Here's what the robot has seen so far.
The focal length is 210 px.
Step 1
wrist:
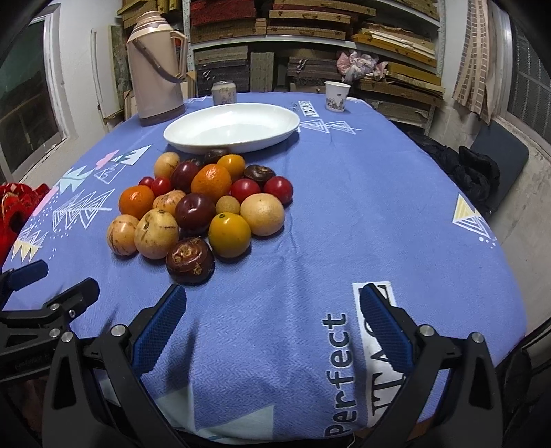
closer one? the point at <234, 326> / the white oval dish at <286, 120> The point at <234, 326>
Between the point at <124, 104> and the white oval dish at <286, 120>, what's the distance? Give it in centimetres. 164.8cm
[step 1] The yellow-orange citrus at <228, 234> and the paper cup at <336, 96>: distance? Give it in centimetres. 52.8cm
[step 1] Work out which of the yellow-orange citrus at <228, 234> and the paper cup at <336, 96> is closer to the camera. The yellow-orange citrus
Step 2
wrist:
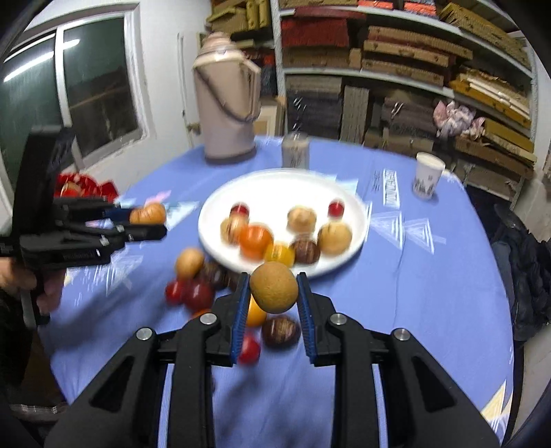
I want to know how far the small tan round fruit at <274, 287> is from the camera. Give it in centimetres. 10.5cm
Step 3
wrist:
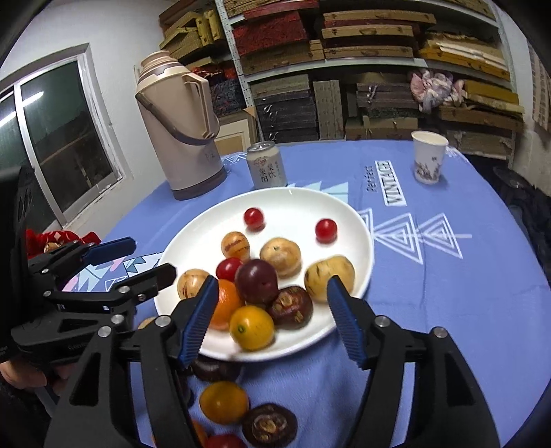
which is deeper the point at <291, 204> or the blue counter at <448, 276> The point at <291, 204>
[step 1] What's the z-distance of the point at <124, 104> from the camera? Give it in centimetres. 117.8cm
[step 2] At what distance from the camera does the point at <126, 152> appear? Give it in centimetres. 111.1cm
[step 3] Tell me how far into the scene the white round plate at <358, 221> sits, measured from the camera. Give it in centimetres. 22.9cm
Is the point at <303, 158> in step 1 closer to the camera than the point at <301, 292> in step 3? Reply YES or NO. NO
